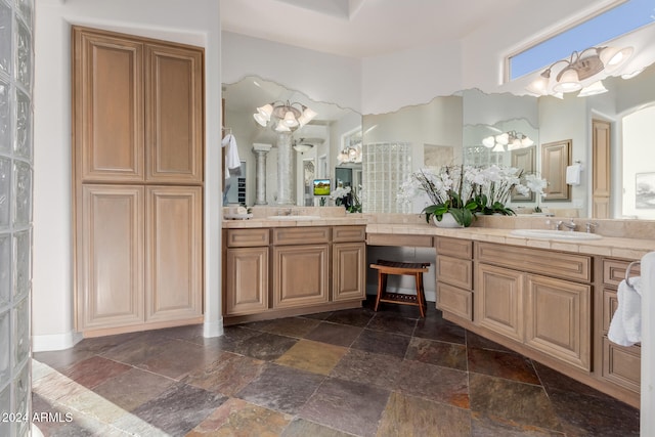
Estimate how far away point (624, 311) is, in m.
1.279
